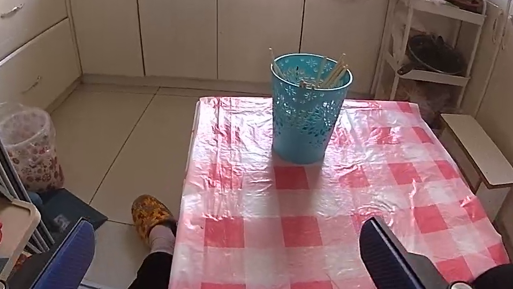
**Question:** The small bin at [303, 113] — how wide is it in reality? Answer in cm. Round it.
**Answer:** 11 centimetres

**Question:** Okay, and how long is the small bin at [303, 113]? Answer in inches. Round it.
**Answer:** That's around 8 inches.

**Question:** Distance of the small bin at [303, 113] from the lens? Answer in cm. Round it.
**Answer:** I'd say 50 centimetres.

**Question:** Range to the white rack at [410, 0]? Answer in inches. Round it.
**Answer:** Close to 39 inches.

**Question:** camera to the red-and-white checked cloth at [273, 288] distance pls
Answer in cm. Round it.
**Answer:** Estimated at 37 centimetres.

